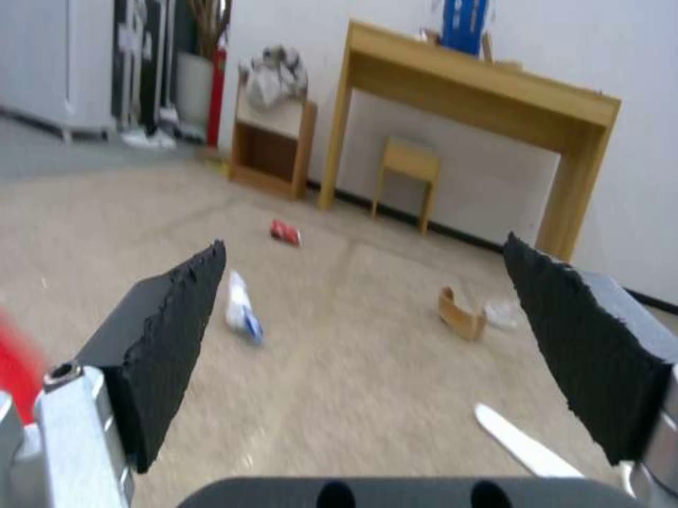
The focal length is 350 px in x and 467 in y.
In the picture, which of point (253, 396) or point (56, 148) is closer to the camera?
point (253, 396)

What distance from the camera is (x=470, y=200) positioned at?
2286mm

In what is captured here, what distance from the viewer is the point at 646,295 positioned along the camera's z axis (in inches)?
85.53

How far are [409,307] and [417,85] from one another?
1.320 m

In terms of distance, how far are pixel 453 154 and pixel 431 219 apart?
351 millimetres

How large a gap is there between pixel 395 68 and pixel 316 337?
5.364 feet

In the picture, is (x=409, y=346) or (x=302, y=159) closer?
(x=409, y=346)

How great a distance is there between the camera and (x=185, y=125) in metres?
2.687

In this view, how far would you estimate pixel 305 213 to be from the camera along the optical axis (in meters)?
1.860

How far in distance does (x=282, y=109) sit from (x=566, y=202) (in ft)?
5.260

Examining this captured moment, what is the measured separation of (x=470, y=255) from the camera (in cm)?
201.3

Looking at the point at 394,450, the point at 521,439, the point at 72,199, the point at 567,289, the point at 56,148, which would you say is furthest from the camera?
the point at 56,148

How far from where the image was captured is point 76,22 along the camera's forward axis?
5.728ft

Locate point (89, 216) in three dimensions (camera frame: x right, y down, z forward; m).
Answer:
(-0.827, -0.092, 1.129)

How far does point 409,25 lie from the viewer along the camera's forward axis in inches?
84.87

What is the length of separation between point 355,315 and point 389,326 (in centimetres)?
10.6

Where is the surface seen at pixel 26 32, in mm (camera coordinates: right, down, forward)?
(-1579, -840, 1735)

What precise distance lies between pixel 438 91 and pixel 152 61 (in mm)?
1956

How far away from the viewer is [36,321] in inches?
26.28

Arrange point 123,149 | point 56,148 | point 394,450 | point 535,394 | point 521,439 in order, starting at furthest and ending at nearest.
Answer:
point 123,149
point 56,148
point 535,394
point 521,439
point 394,450

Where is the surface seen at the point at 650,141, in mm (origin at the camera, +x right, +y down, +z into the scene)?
(1835, -498, 2021)

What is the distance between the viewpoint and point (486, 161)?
7.320 ft
